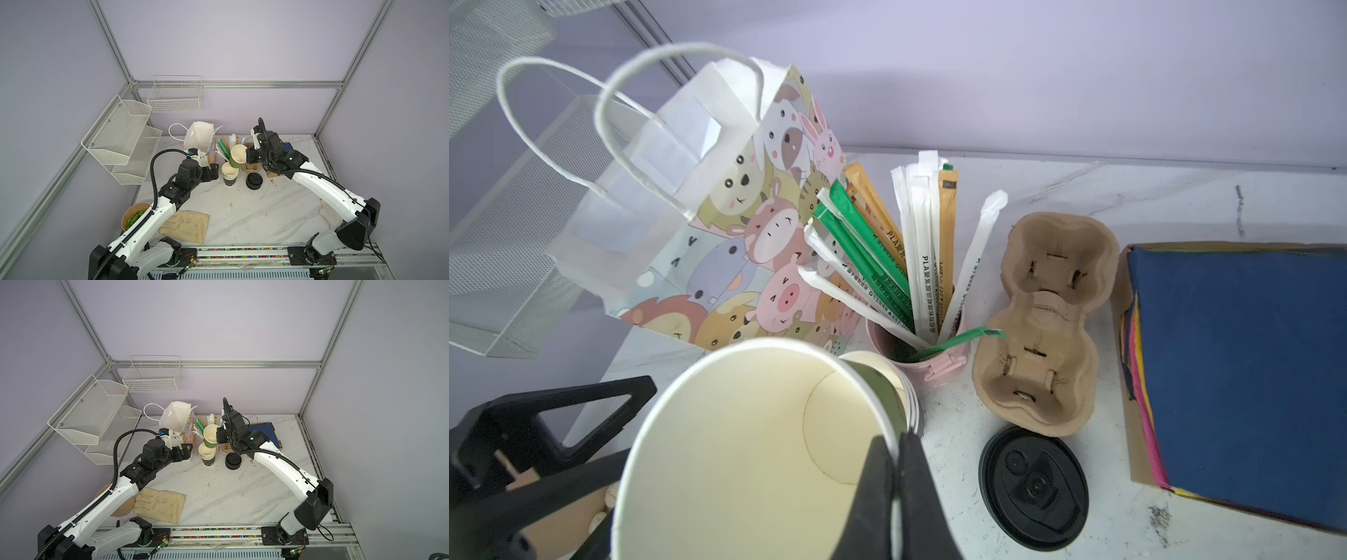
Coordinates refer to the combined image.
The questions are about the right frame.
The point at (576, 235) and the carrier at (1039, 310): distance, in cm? around 40.7 cm
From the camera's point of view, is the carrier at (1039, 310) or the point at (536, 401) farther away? the carrier at (1039, 310)
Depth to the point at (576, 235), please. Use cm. around 24.2 cm
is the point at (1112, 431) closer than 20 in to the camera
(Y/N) Y
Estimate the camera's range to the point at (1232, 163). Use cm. around 40.6 cm
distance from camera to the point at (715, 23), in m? around 0.492 m
